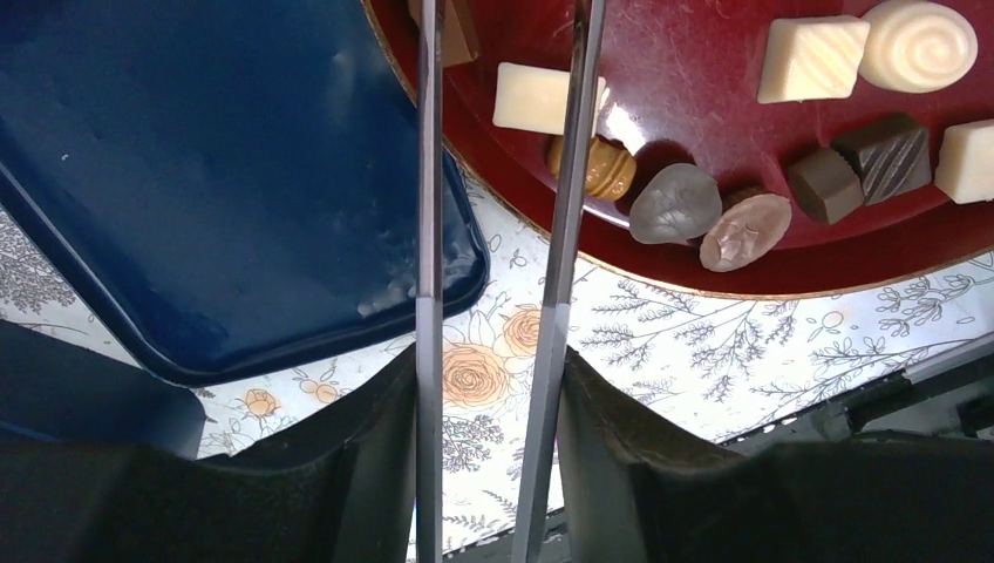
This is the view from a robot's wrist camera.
Moving the red plate at <685, 46> away from the photo's centre by pulling: which side is the puller on, left or right?
Right
Coming at the cream square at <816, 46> from the side nearest the gripper: is that from the left or right in the image?
Left
Would a sideways shift to the camera's right take the gripper toward or away from the cream square?
Toward
To move the red plate at <685, 46> away from the middle of the image, do I slide it left or right?
Right
